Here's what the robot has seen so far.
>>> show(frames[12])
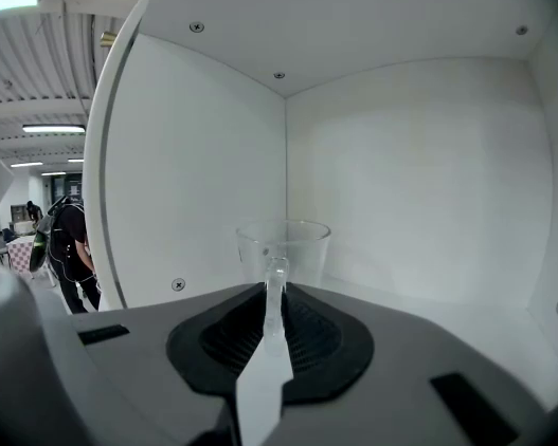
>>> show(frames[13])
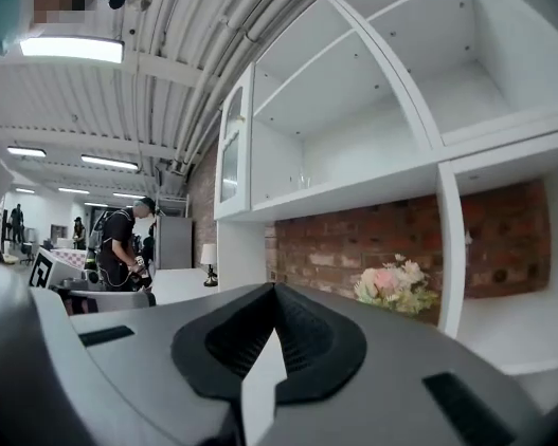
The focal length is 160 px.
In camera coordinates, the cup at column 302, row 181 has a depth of 593mm.
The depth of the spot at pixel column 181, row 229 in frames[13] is 2373mm.
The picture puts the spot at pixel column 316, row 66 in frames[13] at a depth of 279mm.
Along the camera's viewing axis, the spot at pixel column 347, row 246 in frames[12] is 215mm out.
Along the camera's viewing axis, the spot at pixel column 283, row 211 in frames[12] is 266mm out.
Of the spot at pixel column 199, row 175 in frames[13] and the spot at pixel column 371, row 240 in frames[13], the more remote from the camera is the spot at pixel column 199, row 175 in frames[13].
